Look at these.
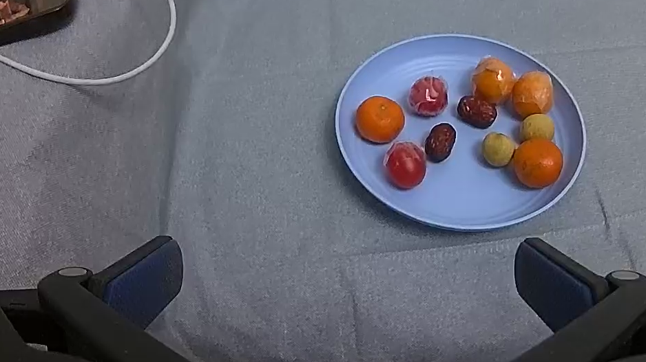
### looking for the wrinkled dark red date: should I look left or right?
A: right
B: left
A

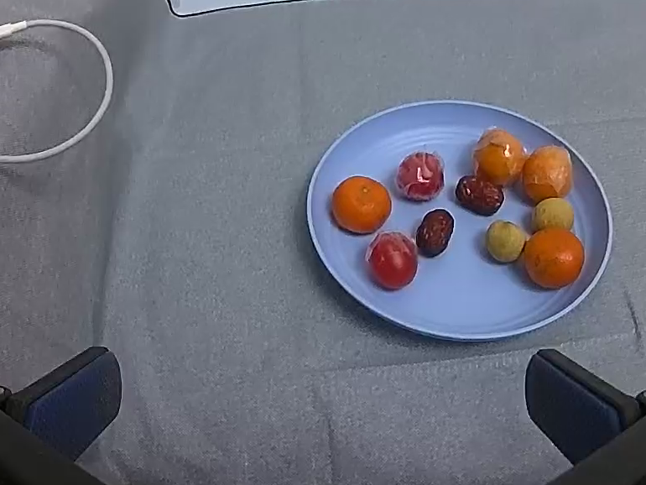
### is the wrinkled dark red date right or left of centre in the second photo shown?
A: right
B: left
A

